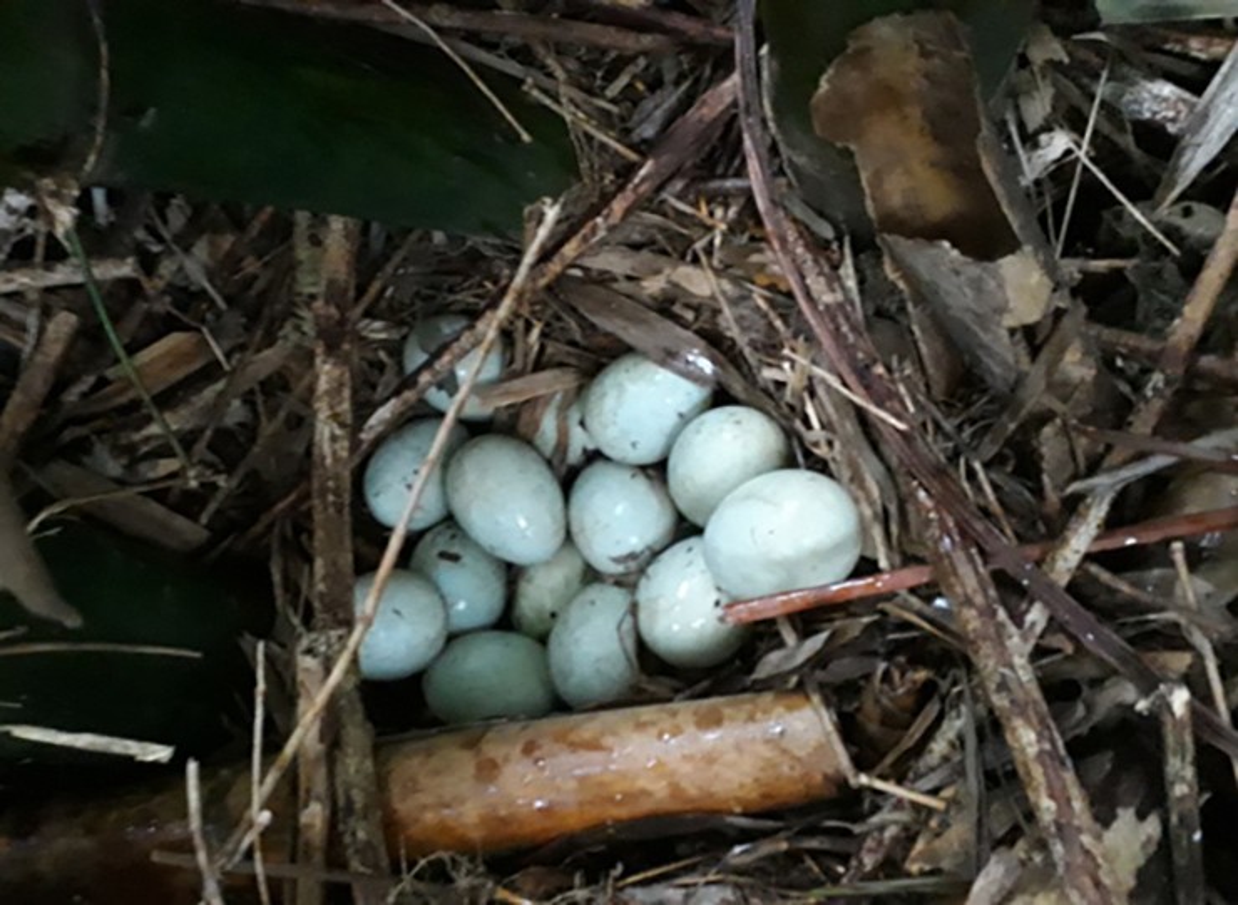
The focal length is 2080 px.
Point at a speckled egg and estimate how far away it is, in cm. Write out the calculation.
Position in the image: (783, 534)
Edge pixels: (705, 554), (859, 514)
Apparent size = sqrt((859 - 705)**2 + (554 - 514)**2) = 159 px
True size ~ 5.7 cm
Distance = focal length * true size / apparent size = 2080 * 5.7 / 159 = 74.6 cm
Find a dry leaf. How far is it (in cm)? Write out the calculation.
Position in the image: (939, 183)
Edge pixels: (872, 22), (1016, 377)
Apparent size = sqrt((1016 - 872)**2 + (377 - 22)**2) = 383 px
True size ~ 13.1 cm
Distance = focal length * true size / apparent size = 2080 * 13.1 / 383 = 71.1 cm
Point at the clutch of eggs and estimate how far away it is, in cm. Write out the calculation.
Position in the image: (588, 536)
Edge pixels: (357, 586), (838, 485)
Apparent size = sqrt((838 - 357)**2 + (586 - 485)**2) = 491 px
True size ~ 19.1 cm
Distance = focal length * true size / apparent size = 2080 * 19.1 / 491 = 80.9 cm
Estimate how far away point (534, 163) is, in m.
0.772
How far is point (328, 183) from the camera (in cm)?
72.3
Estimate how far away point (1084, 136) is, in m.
0.765
